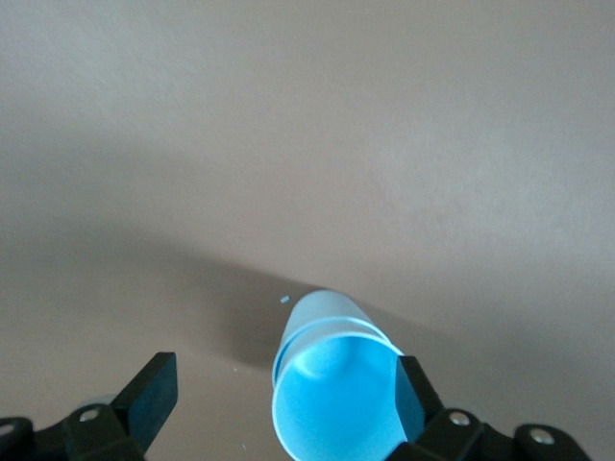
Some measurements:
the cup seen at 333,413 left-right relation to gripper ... Right.
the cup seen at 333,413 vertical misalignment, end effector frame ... Down: 5.8 cm.
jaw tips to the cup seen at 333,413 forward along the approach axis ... 6.8 cm.
